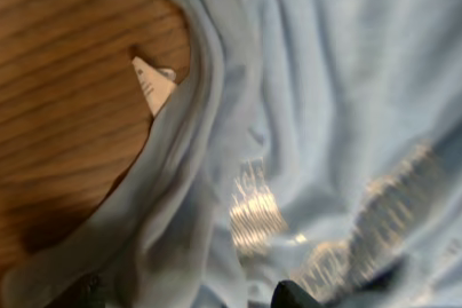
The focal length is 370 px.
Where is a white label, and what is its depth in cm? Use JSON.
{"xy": [153, 83], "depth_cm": 16.6}
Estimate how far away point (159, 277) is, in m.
0.165
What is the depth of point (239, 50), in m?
0.168
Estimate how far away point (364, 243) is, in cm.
21.8
